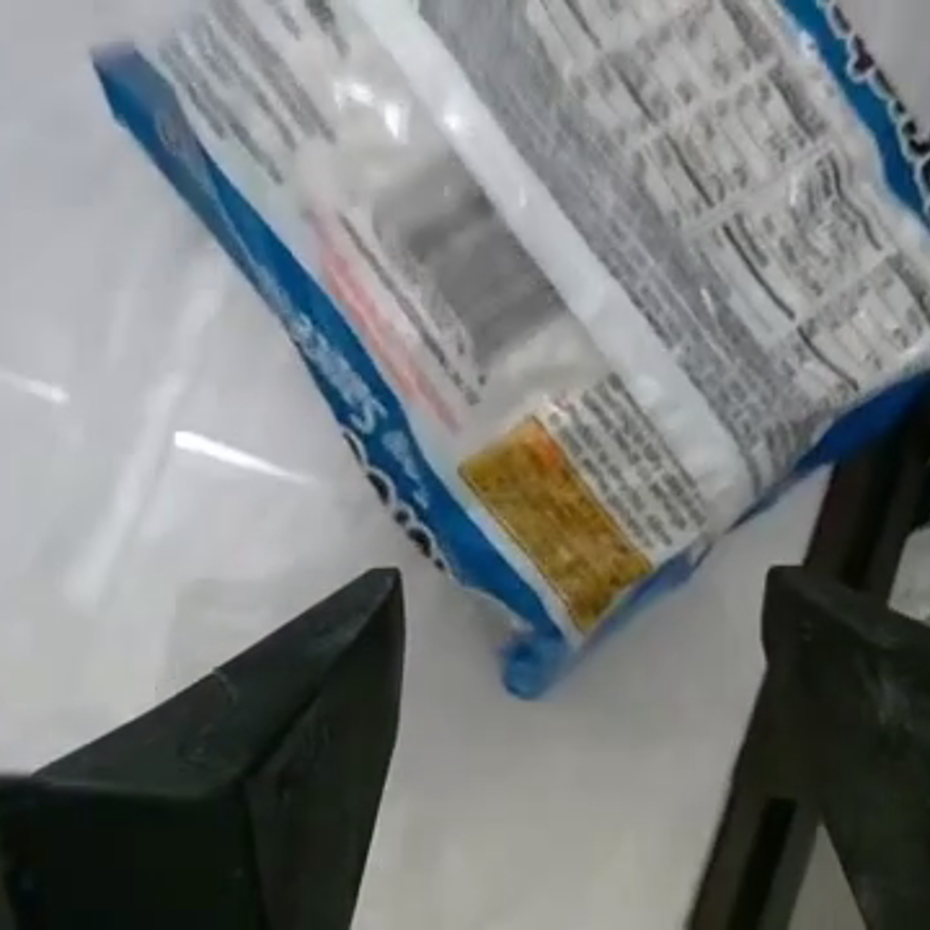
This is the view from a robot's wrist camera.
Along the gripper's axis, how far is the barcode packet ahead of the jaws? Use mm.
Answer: about 45 mm
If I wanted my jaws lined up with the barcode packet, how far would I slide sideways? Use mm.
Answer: 4 mm to the right
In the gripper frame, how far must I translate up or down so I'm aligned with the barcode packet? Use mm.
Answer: 45 mm up
